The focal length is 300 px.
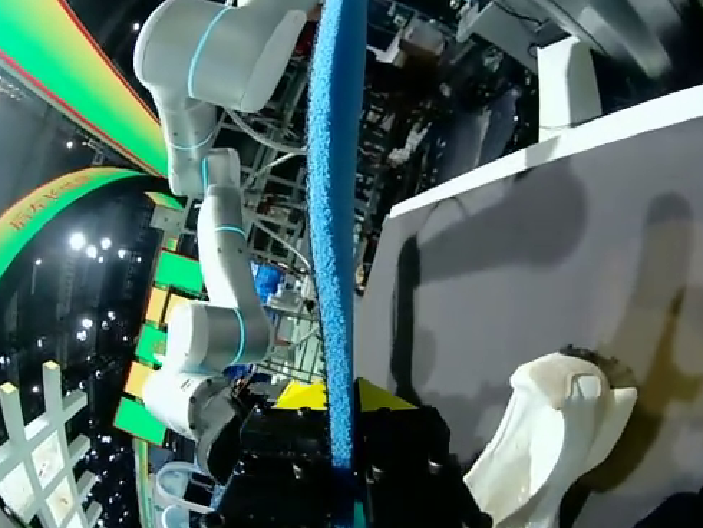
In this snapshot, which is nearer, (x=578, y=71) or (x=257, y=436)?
(x=257, y=436)

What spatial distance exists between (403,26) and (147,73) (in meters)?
2.10

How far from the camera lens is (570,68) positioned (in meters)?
0.52

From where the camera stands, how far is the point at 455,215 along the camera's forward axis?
56.8cm

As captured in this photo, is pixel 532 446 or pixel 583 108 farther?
pixel 583 108

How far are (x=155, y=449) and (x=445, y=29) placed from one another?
8506 millimetres

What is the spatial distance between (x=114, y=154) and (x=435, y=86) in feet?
17.00

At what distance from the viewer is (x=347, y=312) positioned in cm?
6.6

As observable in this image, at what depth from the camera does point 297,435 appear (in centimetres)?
7.6

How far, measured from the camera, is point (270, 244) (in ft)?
7.89

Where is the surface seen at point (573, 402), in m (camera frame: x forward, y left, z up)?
(0.146, -0.146, -0.091)

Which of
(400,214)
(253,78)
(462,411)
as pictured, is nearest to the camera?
(253,78)

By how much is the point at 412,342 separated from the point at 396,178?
8.281 feet

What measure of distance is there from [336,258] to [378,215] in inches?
105.56

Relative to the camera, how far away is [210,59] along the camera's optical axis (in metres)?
0.24

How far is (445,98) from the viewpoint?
249.4cm

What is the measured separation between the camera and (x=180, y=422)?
0.30 meters

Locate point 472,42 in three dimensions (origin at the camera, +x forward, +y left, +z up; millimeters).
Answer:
(1632, -860, 1607)

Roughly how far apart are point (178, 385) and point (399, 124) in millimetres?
2961

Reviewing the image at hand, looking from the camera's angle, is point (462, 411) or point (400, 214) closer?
point (462, 411)

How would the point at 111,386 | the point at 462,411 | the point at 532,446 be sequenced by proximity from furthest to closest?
1. the point at 111,386
2. the point at 462,411
3. the point at 532,446

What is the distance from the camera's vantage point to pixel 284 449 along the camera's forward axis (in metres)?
0.07

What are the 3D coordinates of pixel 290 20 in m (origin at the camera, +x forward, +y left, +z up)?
(0.260, 0.071, 0.278)
